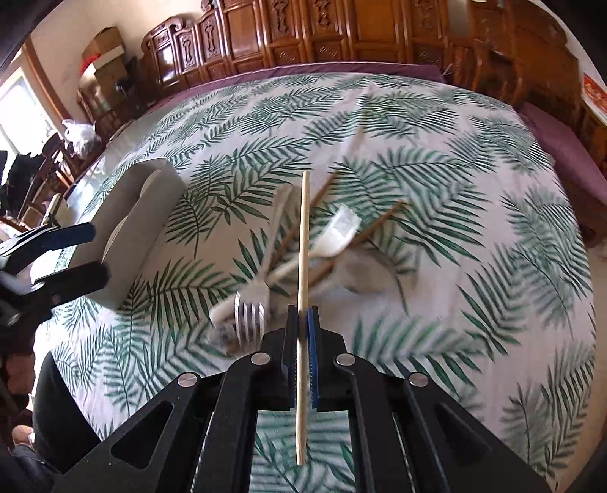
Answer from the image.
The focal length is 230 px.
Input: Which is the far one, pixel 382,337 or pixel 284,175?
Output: Pixel 284,175.
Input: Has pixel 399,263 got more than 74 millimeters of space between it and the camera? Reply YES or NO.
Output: YES.
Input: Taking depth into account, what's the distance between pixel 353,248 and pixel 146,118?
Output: Approx. 952 millimeters.
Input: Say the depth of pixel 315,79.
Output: Approx. 423 millimeters.
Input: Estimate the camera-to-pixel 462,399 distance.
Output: Approx. 116 millimeters.
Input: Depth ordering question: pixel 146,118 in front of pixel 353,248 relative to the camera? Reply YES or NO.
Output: NO.
